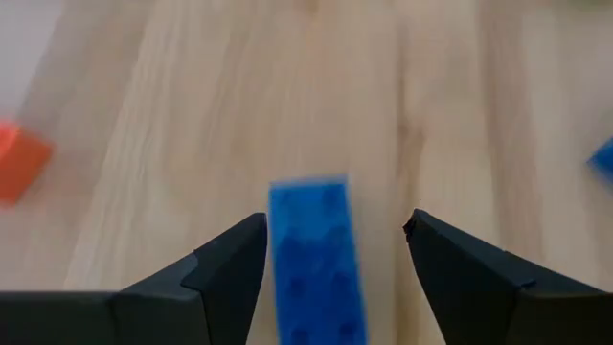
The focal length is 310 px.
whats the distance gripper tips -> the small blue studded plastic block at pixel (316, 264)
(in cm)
Roughly 1.7 centimeters.
